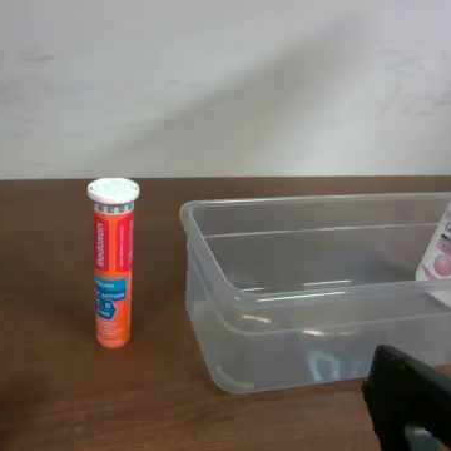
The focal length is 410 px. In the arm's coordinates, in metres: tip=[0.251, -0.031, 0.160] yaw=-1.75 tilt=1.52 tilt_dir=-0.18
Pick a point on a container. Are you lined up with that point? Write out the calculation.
Container: pixel (306, 295)
Going straight down, the gripper lands: below the image
Error right in the image ~ 0.088 m
Error up in the image ~ 0.135 m
Image right, in the arm's axes = (cos(yaw), sin(yaw)) = (cos(-1.75), sin(-1.75)) = (-0.178, -0.984)
Image up, in the arm's axes = (-sin(yaw), cos(yaw)) = (0.984, -0.178)
Move = error right * image right + error up * image up = 0.088 * (-0.178, -0.984) + 0.135 * (0.984, -0.178) = (0.117, -0.111) m
Target = tip + move = (0.251, -0.031) + (0.117, -0.111) = (0.368, -0.142) m
Length of the move = sqrt(0.117**2 + (-0.111)**2) = 0.161 m
Lined up (within 0.02 m)? 0.161 >= 0.02, so no
